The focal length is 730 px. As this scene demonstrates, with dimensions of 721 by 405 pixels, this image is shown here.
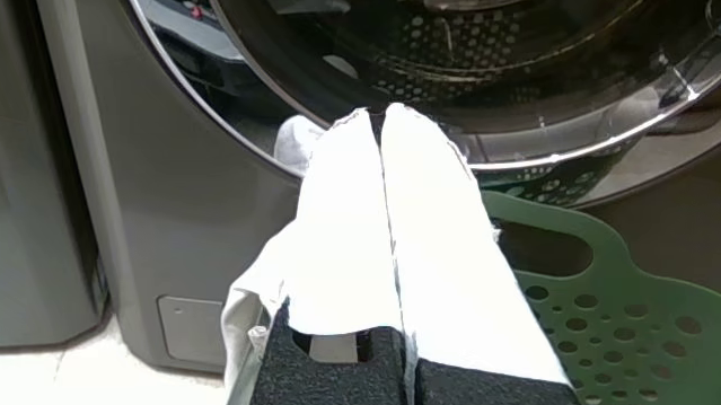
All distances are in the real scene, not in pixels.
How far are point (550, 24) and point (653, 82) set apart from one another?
97 mm

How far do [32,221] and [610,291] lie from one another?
53.9 cm

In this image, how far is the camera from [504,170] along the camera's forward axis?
1.894ft

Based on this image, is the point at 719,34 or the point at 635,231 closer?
the point at 719,34

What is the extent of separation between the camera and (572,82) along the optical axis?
0.555m

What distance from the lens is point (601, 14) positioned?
518mm

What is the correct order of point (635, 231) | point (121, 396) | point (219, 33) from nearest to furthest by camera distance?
point (219, 33) < point (635, 231) < point (121, 396)

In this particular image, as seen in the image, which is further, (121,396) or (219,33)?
(121,396)

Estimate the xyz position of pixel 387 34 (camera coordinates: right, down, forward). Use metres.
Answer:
(0.019, -0.122, 0.526)

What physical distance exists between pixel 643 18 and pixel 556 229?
167 mm

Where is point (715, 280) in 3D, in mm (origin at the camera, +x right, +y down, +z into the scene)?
(341, 74, 730)

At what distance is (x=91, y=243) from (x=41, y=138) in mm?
167

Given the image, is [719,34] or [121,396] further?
[121,396]

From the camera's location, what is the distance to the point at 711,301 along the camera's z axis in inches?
23.15

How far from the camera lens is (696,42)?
21.17 inches

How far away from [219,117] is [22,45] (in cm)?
18.6

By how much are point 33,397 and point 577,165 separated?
63.5 centimetres

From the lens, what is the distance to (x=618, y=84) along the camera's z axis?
556 millimetres

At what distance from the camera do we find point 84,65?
560mm

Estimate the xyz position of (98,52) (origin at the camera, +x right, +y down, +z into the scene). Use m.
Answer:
(-0.202, -0.115, 0.547)

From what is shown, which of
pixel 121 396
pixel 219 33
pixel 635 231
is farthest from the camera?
pixel 121 396

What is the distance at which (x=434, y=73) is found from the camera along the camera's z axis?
0.548 m

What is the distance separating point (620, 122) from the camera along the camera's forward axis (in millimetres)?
568
